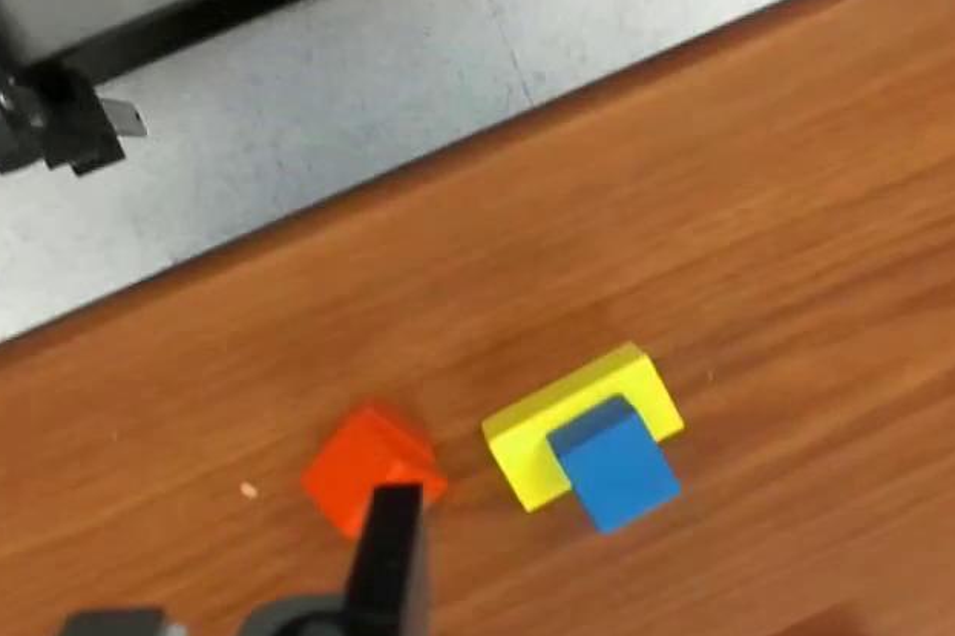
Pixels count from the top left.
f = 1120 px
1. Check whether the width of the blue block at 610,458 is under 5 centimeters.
Yep.
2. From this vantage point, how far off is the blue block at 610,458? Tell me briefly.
Roughly 34.6 centimeters.
